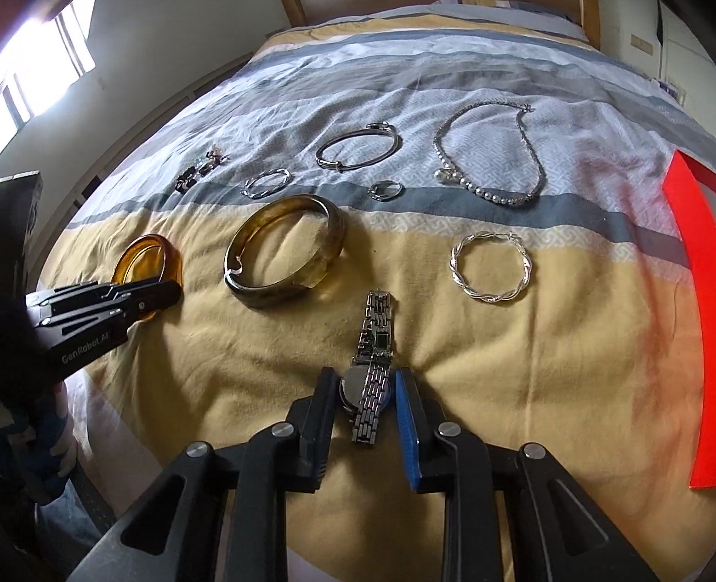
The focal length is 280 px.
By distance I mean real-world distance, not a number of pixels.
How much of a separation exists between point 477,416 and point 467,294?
0.051m

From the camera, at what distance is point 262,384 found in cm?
11.4

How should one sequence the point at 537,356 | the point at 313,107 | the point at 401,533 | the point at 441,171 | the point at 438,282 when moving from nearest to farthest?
1. the point at 401,533
2. the point at 537,356
3. the point at 438,282
4. the point at 441,171
5. the point at 313,107

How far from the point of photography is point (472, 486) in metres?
0.051

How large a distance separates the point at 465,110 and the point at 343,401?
0.249 meters

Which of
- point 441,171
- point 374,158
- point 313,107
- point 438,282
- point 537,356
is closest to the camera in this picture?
point 537,356

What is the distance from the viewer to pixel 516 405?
0.272 feet

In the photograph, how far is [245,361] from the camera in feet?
0.399

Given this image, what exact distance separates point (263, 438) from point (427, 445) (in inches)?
1.83

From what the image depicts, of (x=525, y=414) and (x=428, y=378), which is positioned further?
(x=428, y=378)

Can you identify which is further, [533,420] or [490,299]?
[490,299]

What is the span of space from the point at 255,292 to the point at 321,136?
0.173 meters

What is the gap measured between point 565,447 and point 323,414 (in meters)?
0.088

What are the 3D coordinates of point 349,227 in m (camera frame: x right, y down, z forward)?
(-0.004, -0.035, 0.154)

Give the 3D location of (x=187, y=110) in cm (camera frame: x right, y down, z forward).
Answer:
(-60.7, -65.0, 72.1)

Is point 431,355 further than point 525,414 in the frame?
Yes

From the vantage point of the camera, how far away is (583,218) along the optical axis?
0.366ft

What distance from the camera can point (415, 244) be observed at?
135 millimetres

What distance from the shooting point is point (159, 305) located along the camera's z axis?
14.9cm

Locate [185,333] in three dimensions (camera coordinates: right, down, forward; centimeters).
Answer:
(-9.4, 2.2, 13.4)

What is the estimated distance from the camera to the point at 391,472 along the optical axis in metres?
0.085

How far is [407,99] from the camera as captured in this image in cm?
24.0

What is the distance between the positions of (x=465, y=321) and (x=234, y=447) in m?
0.095
